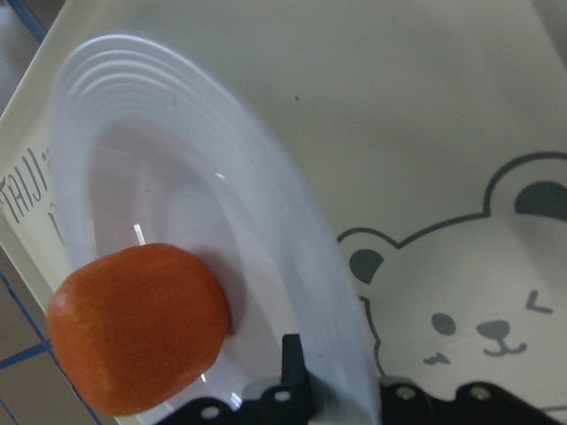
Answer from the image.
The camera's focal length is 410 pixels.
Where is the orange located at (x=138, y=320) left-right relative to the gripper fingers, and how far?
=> Left 70 millimetres.
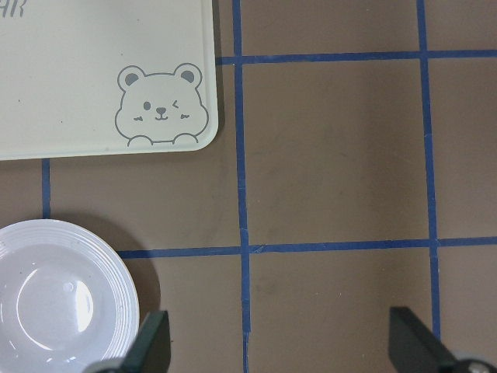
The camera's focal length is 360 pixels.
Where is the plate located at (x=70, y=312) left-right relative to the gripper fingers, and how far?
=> Left 235 millimetres.
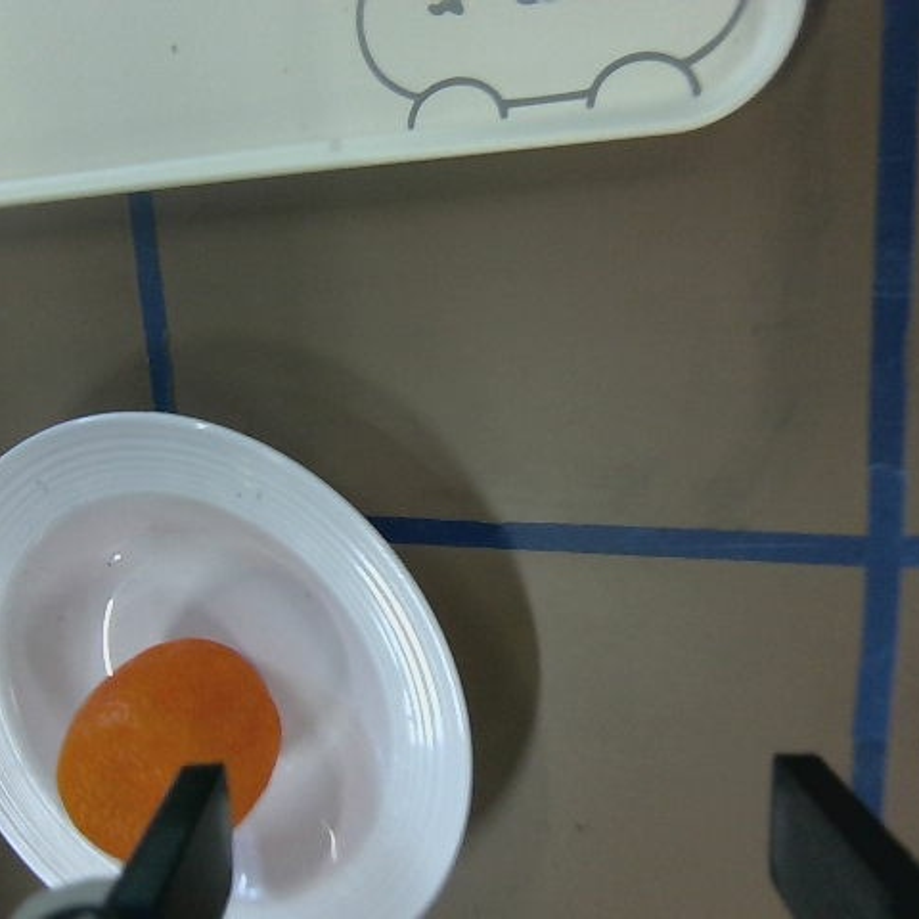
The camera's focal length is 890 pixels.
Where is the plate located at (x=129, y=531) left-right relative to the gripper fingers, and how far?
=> Left 124 millimetres.
